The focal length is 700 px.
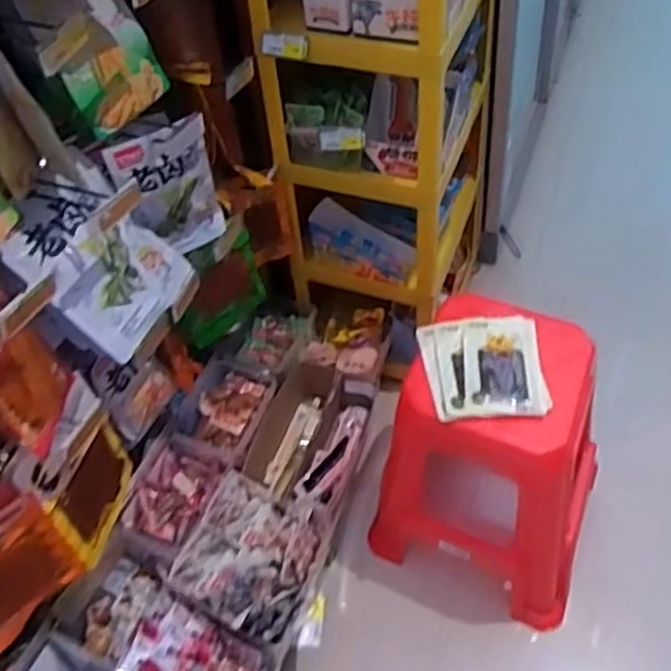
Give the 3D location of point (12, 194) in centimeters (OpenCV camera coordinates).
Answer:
(-44.6, -19.8, 95.6)

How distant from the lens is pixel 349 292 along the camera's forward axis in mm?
1739

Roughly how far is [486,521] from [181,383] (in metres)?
0.669

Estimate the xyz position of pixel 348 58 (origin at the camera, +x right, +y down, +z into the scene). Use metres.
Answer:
(0.023, -0.490, 1.172)

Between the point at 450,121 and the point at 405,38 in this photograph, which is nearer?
the point at 405,38

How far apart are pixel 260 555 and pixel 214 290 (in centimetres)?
49.1

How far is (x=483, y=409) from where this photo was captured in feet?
3.941

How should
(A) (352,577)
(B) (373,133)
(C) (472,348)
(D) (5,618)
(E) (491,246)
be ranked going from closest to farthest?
(D) (5,618) < (C) (472,348) < (B) (373,133) < (A) (352,577) < (E) (491,246)

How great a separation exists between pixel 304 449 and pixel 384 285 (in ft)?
1.286

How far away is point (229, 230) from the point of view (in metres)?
1.270

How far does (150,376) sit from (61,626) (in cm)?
45.6

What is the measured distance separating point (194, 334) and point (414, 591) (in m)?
0.688

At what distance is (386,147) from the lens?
1341 millimetres

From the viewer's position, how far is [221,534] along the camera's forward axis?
135.8 cm

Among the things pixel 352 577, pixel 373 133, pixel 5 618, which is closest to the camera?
pixel 5 618

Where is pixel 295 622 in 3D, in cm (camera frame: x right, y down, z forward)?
(-6.7, 47.0, 131.2)

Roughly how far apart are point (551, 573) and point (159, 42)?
1.168 m

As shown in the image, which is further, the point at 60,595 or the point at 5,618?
the point at 60,595

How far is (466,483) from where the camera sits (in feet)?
4.851

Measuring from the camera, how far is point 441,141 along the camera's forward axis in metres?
1.270

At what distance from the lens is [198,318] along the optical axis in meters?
1.437

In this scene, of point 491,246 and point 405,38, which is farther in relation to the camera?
point 491,246

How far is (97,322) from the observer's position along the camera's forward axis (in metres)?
1.081
